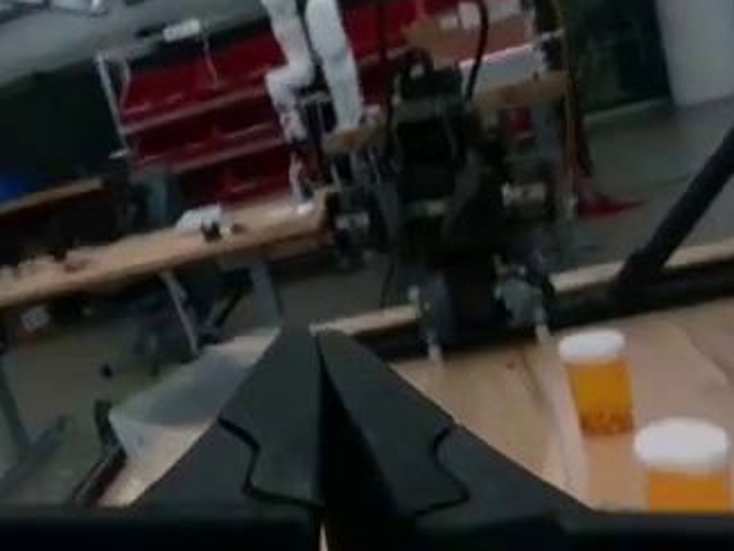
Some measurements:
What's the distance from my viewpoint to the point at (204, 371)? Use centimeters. about 70.8 centimeters
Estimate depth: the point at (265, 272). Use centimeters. about 288.9 centimeters
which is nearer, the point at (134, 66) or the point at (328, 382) the point at (328, 382)
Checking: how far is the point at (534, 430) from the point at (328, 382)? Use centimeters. about 53.9 centimeters
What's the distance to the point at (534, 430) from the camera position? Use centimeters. about 59.9 centimeters
